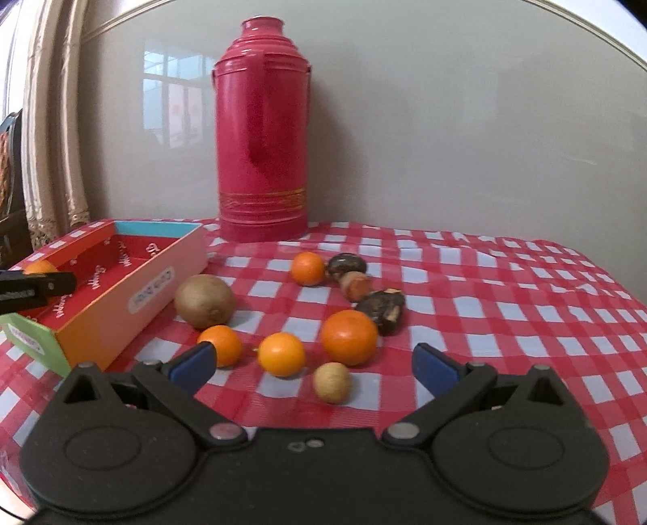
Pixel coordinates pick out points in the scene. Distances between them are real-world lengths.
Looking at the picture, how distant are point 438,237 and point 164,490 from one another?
0.54m

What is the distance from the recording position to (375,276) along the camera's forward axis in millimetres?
363

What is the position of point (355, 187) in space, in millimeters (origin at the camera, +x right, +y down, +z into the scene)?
(75, -162, 548)

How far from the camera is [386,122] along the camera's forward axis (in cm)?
48.7

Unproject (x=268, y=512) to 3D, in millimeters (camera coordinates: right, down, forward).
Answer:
(-7, 37, 36)

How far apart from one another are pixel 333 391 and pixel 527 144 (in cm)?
58.4

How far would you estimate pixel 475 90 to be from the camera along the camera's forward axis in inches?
16.71

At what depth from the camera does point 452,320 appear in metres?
0.28

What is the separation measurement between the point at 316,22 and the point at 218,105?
264mm

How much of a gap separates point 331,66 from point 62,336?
0.56 m

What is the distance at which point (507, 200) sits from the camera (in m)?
0.50

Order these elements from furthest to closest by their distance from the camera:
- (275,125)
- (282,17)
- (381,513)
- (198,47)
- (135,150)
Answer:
(135,150)
(198,47)
(282,17)
(275,125)
(381,513)

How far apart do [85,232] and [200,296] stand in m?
0.52

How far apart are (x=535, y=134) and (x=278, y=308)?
581 millimetres

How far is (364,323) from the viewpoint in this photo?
0.22m

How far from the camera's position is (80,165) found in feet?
1.90

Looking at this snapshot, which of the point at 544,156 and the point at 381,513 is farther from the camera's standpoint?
the point at 544,156

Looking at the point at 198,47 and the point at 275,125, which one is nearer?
the point at 275,125

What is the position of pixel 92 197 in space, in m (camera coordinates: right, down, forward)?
(-0.623, -0.215, 0.654)

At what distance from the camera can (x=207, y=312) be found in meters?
0.25

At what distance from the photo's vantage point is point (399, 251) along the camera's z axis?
0.41m

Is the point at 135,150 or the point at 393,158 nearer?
the point at 393,158

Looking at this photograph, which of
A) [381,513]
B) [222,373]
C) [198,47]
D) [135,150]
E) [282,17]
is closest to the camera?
[381,513]
